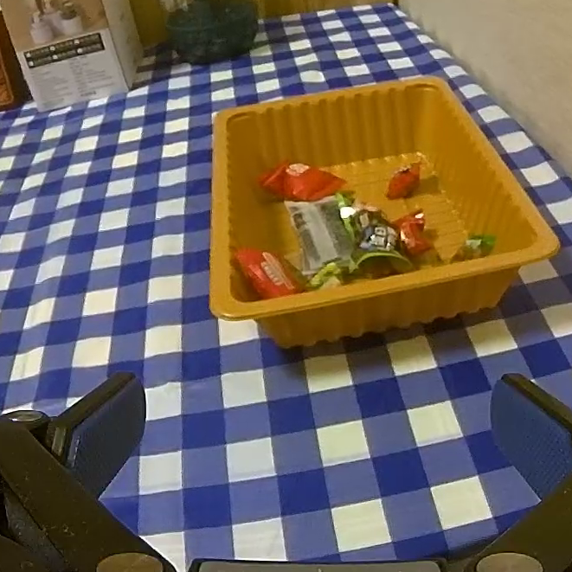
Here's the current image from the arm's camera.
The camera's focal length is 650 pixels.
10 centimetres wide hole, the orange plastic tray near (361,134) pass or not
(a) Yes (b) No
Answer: b
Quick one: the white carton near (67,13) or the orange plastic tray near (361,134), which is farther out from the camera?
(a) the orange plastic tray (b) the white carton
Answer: b
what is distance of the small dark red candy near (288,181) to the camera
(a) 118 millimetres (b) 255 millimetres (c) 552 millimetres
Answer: c
